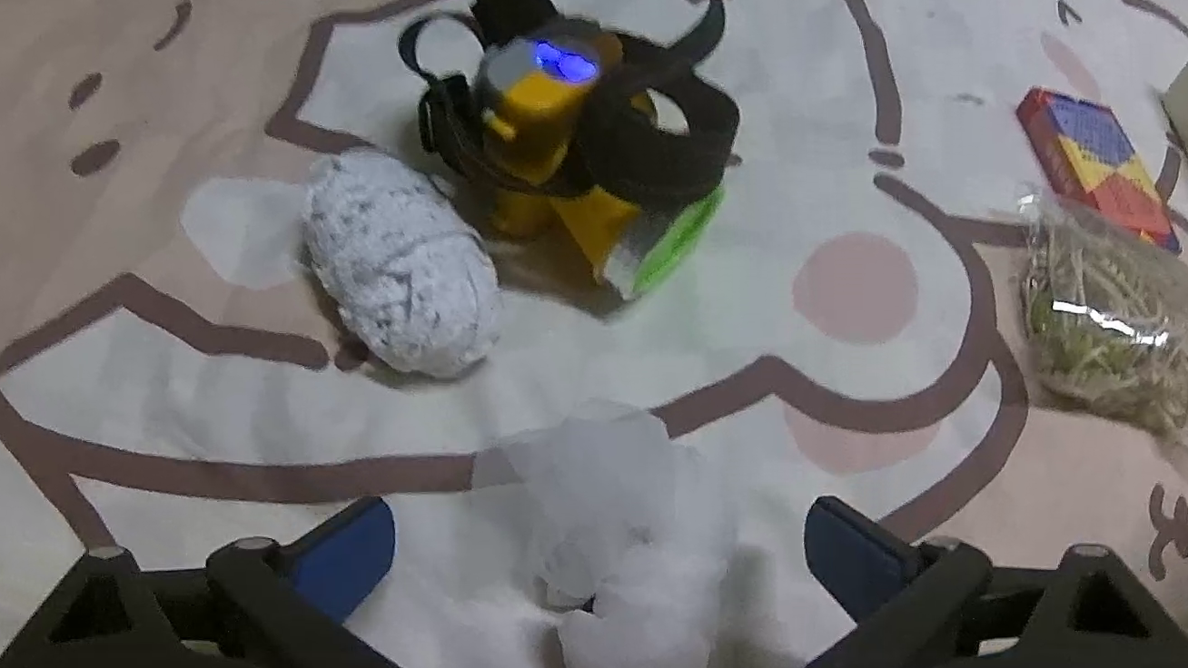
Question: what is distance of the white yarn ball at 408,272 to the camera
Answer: Roughly 17.9cm.

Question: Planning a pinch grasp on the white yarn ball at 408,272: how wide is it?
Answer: 4.5cm wide.

